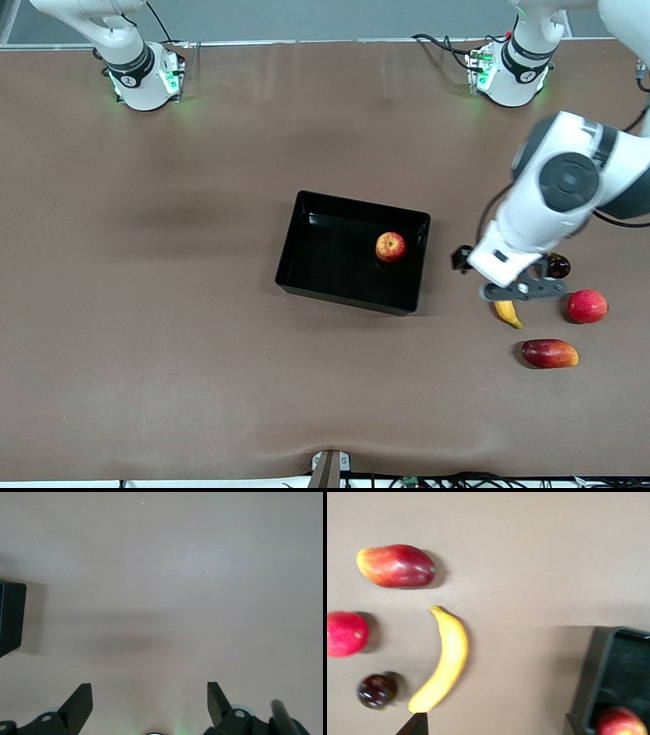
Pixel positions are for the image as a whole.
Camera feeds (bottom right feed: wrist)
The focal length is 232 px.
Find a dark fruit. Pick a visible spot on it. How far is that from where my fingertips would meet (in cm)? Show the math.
Where the fingertips would meet: at (495, 725), depth ≈ 16.4 cm
Dark fruit: at (376, 691), depth ≈ 37.4 cm
Forward = object depth − fingertip depth = 37.4 − 16.4 = 21.0 cm
Right of the fingertips ≈ -20.8 cm
Down from the fingertips ≈ 2.5 cm
Total distance = √(forward² + right² + down²) = √(21.0² + (-20.8)² + 2.5²) = 29.7 cm
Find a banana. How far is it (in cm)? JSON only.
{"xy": [444, 662], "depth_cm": 37.1}
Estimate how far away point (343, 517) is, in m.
0.383
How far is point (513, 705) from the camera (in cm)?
41.5
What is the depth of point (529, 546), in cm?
36.9
